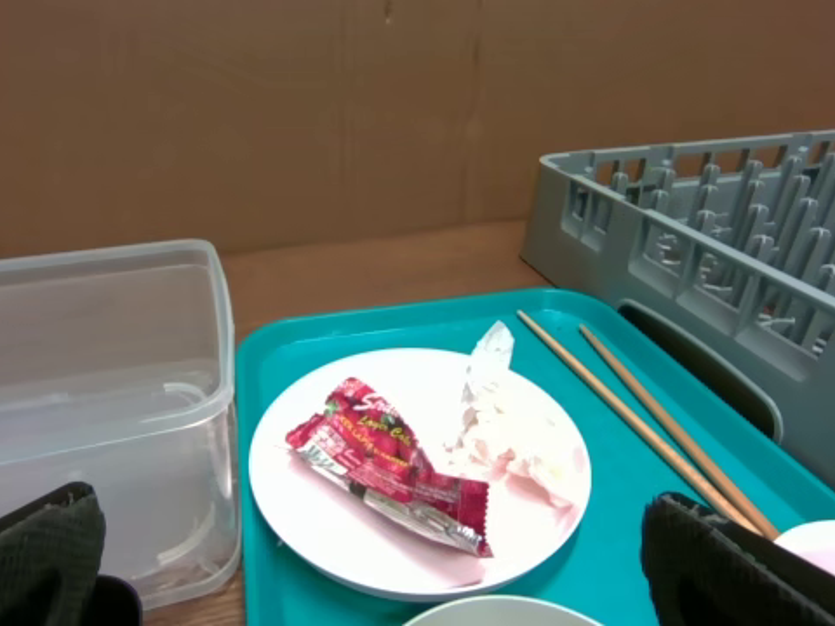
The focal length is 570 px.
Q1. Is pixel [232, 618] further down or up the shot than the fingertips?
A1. Down

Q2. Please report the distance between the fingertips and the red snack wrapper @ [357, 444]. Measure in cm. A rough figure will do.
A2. 23 centimetres

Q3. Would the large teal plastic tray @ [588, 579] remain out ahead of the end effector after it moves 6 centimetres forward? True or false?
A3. True

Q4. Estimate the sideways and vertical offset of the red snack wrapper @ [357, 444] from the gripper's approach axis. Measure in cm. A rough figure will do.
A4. Left: 1 centimetre; down: 14 centimetres

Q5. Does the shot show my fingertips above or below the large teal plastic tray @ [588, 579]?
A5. Above

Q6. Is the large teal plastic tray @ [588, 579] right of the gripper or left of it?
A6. Right

